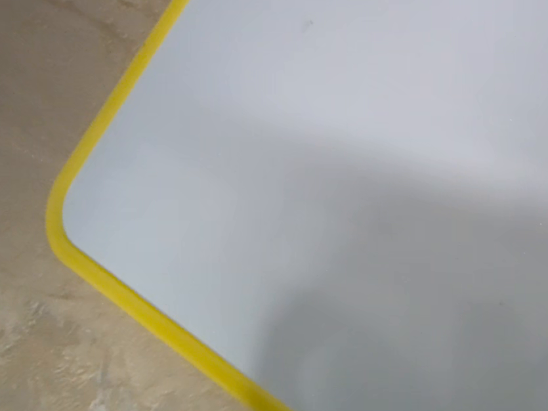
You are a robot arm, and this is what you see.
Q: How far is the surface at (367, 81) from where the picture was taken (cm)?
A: 13.5 centimeters
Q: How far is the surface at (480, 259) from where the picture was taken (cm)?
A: 10.9 centimeters
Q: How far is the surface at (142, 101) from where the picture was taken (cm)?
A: 17.4 centimeters
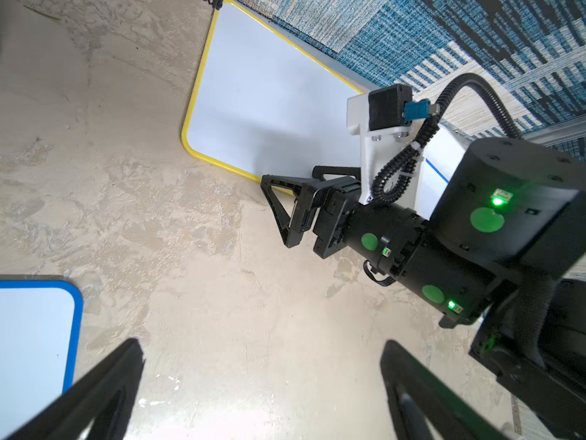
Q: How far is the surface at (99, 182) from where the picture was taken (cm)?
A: 20.8 centimeters
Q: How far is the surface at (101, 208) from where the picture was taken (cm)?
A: 20.7 centimeters
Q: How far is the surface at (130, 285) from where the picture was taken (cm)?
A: 21.4 centimeters
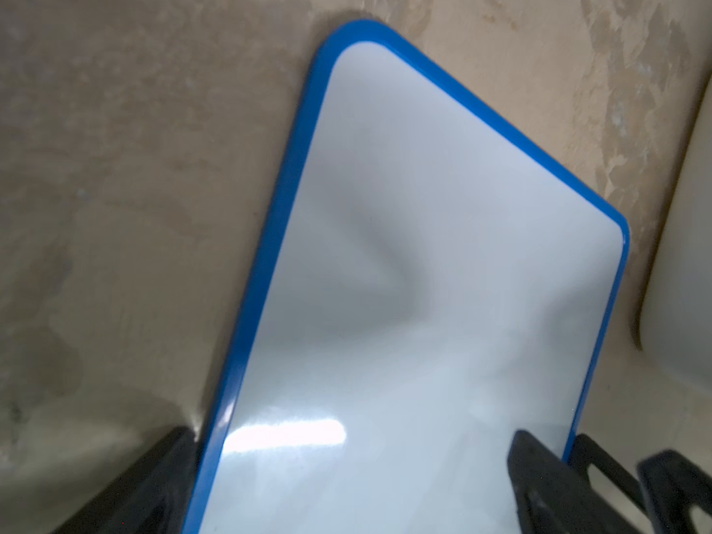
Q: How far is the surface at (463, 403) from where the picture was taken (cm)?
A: 13.7 centimeters
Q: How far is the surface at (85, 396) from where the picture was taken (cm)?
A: 7.7 centimeters
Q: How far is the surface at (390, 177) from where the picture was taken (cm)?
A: 10.5 centimeters
